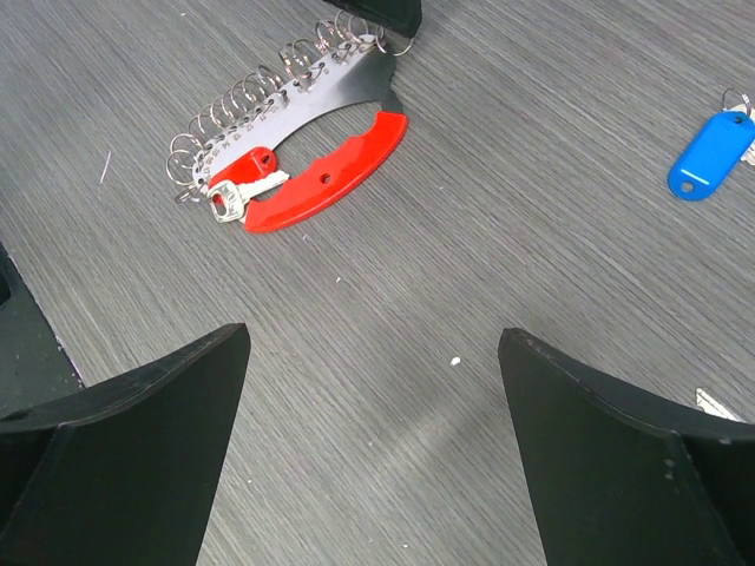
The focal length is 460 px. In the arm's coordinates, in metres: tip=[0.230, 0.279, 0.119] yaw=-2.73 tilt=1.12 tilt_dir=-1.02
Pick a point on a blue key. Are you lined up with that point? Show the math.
Blue key: pixel (724, 138)
Spot straight below the gripper: (424, 358)
Offset right in the picture ≈ 0.150 m
Offset up in the picture ≈ 0.104 m
Picture right, in the arm's axes = (cos(yaw), sin(yaw)) = (cos(-2.73), sin(-2.73)) = (-0.916, -0.400)
Picture up, in the arm's axes = (-sin(yaw), cos(yaw)) = (0.400, -0.916)
Move = offset right * picture right + offset up * picture up = 0.150 * (-0.916, -0.400) + 0.104 * (0.400, -0.916) = (-0.096, -0.155) m
Target = tip + move = (0.230, 0.279) + (-0.096, -0.155) = (0.134, 0.124) m
Length of the move = sqrt((-0.096)^2 + (-0.155)^2) = 0.182 m
Lined up (within 0.02 m)? 0.182 >= 0.02, so no
